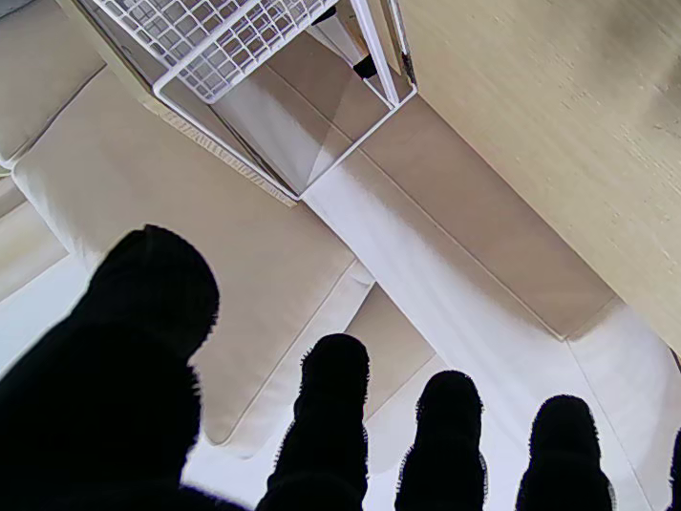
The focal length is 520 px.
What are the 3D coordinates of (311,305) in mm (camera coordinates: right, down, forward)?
(-27, 50, 535)

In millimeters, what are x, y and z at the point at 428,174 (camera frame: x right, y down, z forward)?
(88, -80, 511)

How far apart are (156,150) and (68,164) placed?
0.097 m

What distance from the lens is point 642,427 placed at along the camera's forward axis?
0.455 meters

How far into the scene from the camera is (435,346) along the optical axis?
0.496 m

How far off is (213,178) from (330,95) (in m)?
0.155

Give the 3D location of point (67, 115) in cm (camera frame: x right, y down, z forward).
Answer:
(-30.4, -15.7, 61.5)

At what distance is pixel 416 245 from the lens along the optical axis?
0.507 m

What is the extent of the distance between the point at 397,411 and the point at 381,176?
23.4 centimetres

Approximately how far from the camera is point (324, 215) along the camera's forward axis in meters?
0.531

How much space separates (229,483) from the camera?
0.505 m

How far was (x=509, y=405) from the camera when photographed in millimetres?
474

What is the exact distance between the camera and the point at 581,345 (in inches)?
18.40

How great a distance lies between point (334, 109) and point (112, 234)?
26.8 centimetres

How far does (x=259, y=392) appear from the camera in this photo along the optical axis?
1.710 ft

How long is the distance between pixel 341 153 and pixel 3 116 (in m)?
0.394

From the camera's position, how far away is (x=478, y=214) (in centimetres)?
49.4

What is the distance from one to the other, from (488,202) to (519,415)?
20.2 cm
